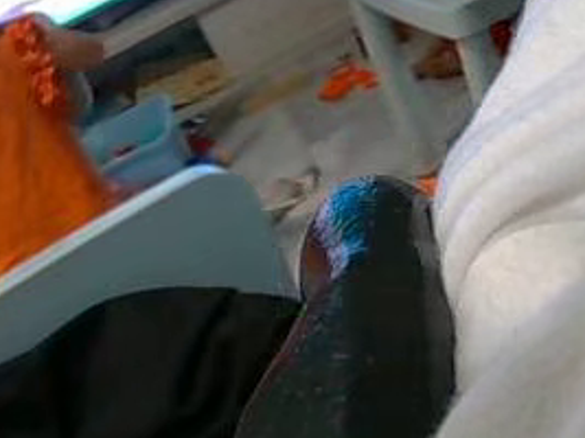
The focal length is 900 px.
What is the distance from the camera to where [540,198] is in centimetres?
7.0

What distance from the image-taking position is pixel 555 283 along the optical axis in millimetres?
63

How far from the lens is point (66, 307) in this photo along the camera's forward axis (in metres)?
0.594

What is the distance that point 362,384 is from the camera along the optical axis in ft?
0.208

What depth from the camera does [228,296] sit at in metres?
0.548

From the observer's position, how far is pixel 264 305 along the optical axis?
1.716ft

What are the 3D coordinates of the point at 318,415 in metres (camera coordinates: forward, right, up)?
(0.063, 0.002, -0.014)

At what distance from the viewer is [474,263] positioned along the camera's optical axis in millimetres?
71

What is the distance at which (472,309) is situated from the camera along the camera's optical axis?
68 millimetres

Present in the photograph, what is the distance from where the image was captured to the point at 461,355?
0.220ft
